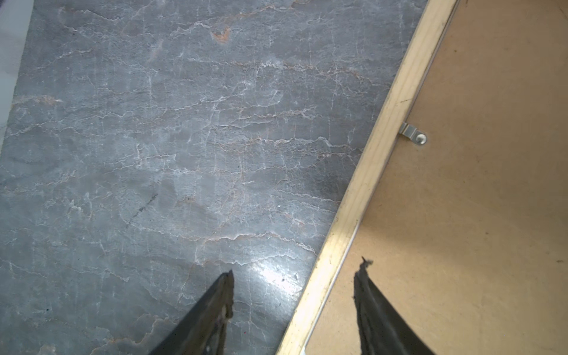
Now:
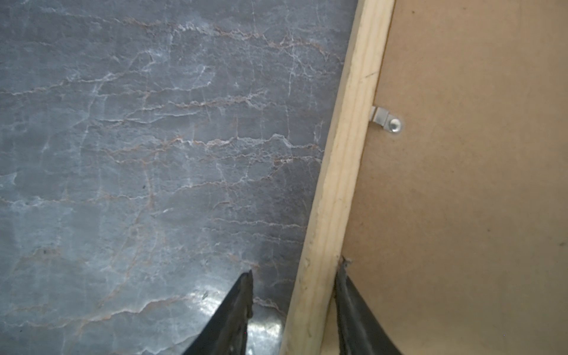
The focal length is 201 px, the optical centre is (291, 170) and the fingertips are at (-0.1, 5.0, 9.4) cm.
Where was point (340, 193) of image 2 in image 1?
[366, 179]
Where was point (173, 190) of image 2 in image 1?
[254, 170]
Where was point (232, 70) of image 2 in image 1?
[294, 92]
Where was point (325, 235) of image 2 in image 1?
[351, 204]
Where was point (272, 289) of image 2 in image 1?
[311, 239]
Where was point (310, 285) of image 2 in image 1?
[336, 232]
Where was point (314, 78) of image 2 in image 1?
[351, 97]
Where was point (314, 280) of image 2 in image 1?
[339, 229]
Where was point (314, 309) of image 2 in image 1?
[336, 247]
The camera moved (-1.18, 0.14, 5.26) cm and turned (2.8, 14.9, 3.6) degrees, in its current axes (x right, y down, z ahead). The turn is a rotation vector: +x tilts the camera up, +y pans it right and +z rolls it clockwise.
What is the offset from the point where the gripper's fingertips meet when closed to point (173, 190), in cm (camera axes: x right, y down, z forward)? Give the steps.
Match in image 1: (254, 170)
Lens distortion: small
With the camera's turn undone = (254, 170) rotated by (-2.8, -14.9, -3.6) degrees = (196, 185)
Parallax in x = 196 − 173 = 23 px
Pixels from centre = 196 − 291 = -95 px
Depth = (focal length × move right − pixels from centre × move ahead) / parallax = (201 × (-1.18) − (-95) × 5.26) / 23 = (-237.18 − (-499.7)) / 23 = 262.52 / 23 = 11.4 cm
Right of the camera = (x − centre x) × depth / focal length = (173 − 291) × 11.4 / 201 = -6.7 cm
Down from the camera = (y − centre y) × depth / focal length = (190 − 170) × 11.4 / 201 = 1.1 cm
From the fingertips = (right, down, depth) − fingertips = (-6.7, 1.1, 11.4) − (-0.1, 5.0, 9.4) = (-6.6, -3.9, 2.0) cm
Between the fingers? no
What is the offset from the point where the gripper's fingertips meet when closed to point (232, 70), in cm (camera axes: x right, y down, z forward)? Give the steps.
Match in image 1: (294, 92)
Lens distortion: small
With the camera's turn undone = (294, 92) rotated by (-2.8, -14.9, -3.6) degrees = (236, 102)
Parallax in y = 102 − 70 = 32 px
Pixels from centre = 102 − 170 = -68 px
Depth = (focal length × move down − pixels from centre × move ahead) / parallax = (201 × 0.14 − (-68) × 5.26) / 32 = (28.14 − (-357.68)) / 32 = 385.82 / 32 = 12.1 cm
Right of the camera ≈ -3.6 cm
Down from the camera ≈ -5.7 cm
From the fingertips = (right, down, depth) − fingertips = (-3.6, -5.7, 12.1) − (-0.1, 5.0, 9.4) = (-3.5, -10.7, 2.7) cm
Between the fingers? no
